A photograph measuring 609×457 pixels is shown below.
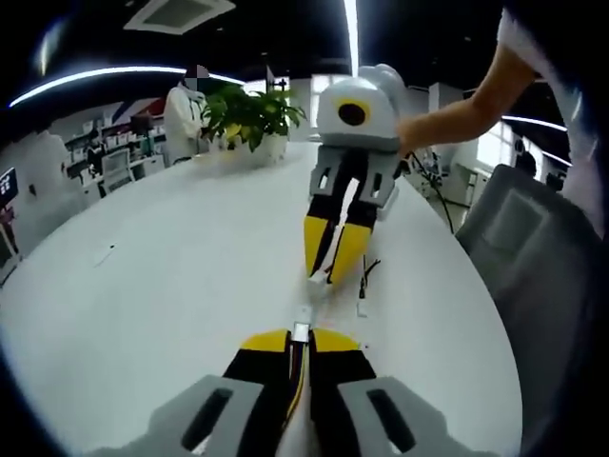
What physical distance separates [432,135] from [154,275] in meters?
0.410

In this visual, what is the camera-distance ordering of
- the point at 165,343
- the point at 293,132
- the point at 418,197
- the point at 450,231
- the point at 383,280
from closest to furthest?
the point at 165,343
the point at 383,280
the point at 450,231
the point at 418,197
the point at 293,132

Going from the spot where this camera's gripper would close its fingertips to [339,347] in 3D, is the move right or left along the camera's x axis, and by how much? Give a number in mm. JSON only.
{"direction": "right", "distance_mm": 19}

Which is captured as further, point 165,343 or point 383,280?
point 383,280

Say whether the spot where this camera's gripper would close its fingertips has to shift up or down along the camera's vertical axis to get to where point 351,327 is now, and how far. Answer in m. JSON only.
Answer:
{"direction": "down", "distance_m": 0.027}

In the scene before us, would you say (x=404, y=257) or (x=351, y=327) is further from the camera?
(x=404, y=257)

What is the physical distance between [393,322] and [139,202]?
0.638 meters

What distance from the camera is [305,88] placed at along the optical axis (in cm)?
436.7

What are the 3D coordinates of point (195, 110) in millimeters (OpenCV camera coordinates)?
(-777, -905, 1097)

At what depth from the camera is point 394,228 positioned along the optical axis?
1.003 ft

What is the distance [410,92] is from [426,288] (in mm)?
5855

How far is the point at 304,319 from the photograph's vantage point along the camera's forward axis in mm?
127

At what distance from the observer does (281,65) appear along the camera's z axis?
152.39 inches

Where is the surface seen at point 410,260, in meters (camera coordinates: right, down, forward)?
(0.141, 0.032, 0.234)

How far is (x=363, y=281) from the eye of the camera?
0.663 feet

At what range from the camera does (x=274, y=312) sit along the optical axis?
0.551 feet

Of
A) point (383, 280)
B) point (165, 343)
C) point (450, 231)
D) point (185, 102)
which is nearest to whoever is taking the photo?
point (165, 343)

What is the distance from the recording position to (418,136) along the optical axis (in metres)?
0.211

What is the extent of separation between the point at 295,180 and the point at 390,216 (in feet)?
0.930

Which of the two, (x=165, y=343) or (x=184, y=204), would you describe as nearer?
(x=165, y=343)

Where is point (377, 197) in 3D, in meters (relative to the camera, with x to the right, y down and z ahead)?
(0.062, -0.031, 0.156)

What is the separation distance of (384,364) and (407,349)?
2.6 centimetres

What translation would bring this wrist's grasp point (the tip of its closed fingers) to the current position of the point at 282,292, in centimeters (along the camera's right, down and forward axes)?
(-1.7, 0.5, 6.5)

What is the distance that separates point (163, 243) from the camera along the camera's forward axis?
25.6 centimetres

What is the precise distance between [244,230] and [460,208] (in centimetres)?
383.2

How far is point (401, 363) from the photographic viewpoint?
120mm

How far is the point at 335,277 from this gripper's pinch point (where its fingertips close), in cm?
4.0
